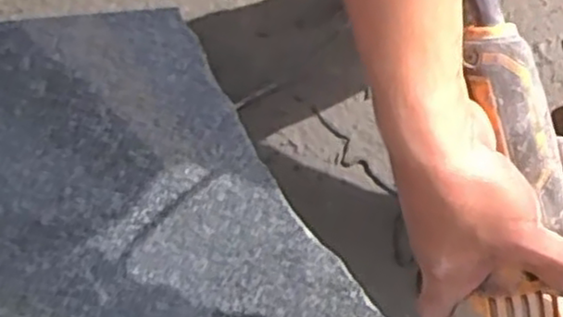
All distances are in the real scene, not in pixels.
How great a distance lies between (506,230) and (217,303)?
25.7 centimetres

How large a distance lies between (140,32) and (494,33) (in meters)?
0.332

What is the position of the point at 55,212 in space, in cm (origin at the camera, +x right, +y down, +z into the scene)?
(-16.1, 3.9, 55.0)

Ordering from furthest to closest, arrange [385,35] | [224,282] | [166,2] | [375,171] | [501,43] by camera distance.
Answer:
[166,2] > [375,171] > [224,282] > [501,43] > [385,35]

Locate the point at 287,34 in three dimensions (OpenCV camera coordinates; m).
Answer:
(0.009, -0.144, 0.852)

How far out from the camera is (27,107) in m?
0.580

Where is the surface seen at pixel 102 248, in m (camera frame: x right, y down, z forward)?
(-0.126, 0.064, 0.539)

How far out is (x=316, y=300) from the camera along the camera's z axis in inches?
20.20

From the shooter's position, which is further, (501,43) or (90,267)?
(90,267)

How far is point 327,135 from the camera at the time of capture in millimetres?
817

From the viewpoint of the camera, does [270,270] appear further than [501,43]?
Yes

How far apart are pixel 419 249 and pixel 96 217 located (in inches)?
11.04

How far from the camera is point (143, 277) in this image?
0.530 m

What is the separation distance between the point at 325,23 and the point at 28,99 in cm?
37.8

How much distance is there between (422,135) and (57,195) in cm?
33.4

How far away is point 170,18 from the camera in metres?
0.589

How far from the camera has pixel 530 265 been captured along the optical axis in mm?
334

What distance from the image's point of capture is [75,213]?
54.9 cm

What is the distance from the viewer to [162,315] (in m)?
0.520

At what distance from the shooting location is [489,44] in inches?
13.07

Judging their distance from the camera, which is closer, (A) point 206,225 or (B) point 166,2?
(A) point 206,225

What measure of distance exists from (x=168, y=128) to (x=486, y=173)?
0.303 m

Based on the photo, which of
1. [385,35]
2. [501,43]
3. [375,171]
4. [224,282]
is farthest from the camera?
[375,171]
